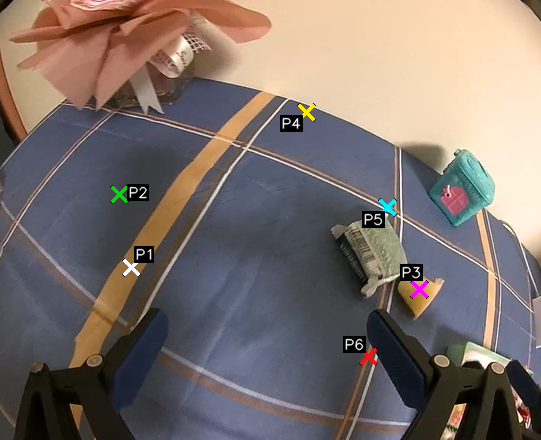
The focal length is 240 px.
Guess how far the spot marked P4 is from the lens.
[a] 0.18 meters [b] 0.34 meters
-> b
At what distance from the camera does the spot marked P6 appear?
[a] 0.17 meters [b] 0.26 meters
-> a
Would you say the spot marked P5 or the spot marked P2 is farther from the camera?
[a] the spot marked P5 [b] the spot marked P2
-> a
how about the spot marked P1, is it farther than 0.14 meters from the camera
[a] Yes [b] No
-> a
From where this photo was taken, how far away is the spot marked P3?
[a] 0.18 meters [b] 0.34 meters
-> a
